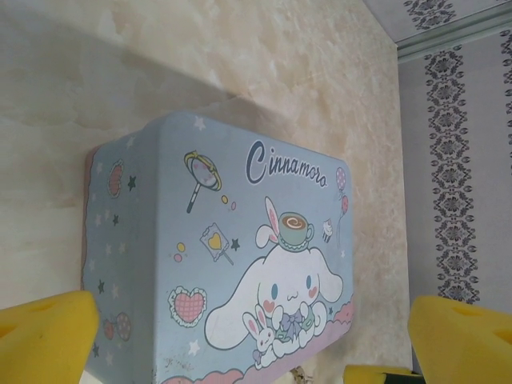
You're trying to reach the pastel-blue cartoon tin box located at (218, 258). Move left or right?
Horizontally, the pastel-blue cartoon tin box located at (218, 258) is offset from the gripper to the left.
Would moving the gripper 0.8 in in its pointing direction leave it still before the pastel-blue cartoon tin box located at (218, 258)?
yes
